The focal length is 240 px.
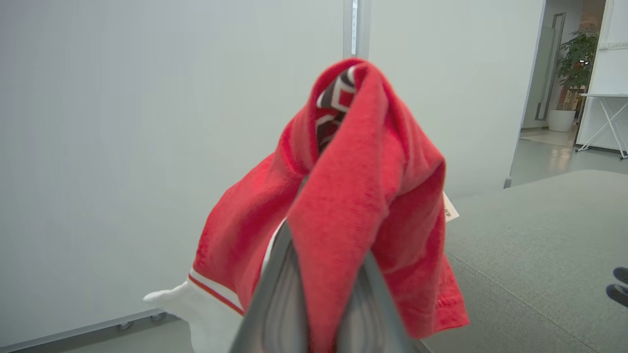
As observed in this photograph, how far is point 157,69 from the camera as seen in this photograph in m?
0.51

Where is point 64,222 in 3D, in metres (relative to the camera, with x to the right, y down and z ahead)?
(-0.556, 0.121, 0.501)

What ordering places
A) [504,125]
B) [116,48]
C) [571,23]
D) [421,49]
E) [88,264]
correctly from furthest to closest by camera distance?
[571,23], [504,125], [421,49], [88,264], [116,48]

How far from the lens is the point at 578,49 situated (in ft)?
11.25

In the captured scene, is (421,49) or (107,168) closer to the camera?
(107,168)

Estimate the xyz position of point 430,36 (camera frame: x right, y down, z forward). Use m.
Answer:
(0.390, -0.449, 0.805)

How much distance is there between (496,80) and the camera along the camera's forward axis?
1018 mm

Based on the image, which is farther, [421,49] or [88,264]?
[421,49]

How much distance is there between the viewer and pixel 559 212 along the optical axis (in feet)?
1.80

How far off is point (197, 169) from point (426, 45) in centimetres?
81.9

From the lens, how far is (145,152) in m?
0.54

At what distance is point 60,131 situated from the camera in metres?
0.46

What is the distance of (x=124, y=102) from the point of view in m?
0.50

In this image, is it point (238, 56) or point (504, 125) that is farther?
point (504, 125)

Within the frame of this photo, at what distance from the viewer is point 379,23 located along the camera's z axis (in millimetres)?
716

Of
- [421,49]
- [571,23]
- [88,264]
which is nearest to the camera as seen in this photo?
[88,264]

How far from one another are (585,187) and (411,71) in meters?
0.64

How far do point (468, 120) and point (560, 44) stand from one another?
440.0 centimetres

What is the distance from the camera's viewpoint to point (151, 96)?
51.5 centimetres

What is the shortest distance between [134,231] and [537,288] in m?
0.82

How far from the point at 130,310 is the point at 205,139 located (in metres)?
0.50

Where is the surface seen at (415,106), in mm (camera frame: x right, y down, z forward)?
(354, -221, 850)

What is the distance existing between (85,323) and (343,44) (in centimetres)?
101.0
